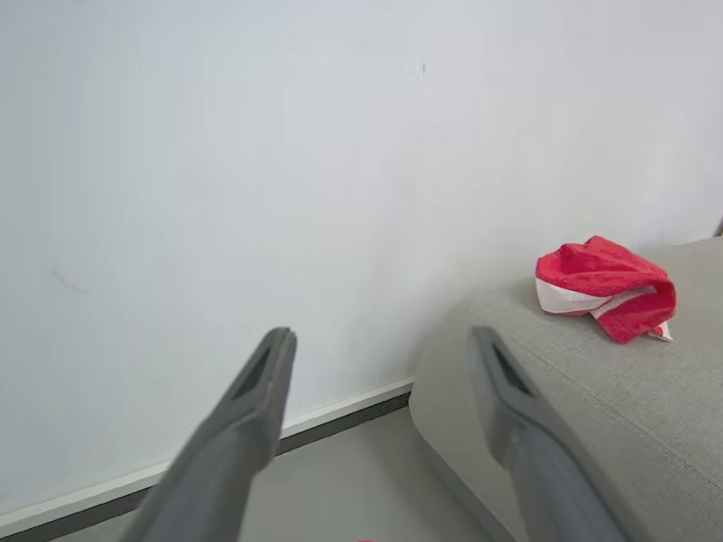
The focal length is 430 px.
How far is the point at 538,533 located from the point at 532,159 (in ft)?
2.554

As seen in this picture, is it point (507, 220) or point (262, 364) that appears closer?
point (262, 364)

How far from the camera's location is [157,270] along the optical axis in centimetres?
48.7

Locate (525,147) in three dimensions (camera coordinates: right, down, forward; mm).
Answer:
(279, -209, 732)

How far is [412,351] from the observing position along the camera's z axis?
31.99 inches

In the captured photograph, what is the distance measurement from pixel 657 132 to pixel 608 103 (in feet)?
0.776

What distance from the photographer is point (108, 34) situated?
38.1 centimetres

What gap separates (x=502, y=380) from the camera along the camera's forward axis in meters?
0.083

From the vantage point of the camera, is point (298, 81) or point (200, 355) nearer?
point (298, 81)

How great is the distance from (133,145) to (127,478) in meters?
0.453

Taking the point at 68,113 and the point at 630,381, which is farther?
the point at 630,381

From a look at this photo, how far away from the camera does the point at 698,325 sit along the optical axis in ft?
1.760

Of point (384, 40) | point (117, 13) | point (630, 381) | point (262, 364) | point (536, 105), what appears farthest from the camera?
point (536, 105)

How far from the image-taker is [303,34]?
0.469 m

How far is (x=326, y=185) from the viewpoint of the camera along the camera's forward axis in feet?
1.835

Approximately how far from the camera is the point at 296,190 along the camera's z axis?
0.541 m

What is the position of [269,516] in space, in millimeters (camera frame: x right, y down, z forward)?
(-140, 374, 616)

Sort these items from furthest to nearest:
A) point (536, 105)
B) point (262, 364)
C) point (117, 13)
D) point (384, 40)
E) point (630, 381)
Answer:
point (536, 105) > point (384, 40) > point (630, 381) > point (117, 13) > point (262, 364)

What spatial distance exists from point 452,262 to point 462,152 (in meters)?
0.195

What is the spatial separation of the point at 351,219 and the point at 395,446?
17.52 inches

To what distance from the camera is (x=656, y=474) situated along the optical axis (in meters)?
0.388

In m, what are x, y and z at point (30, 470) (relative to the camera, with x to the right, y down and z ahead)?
(-0.410, 0.246, 0.497)

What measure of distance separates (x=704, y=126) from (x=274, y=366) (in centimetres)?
133.4
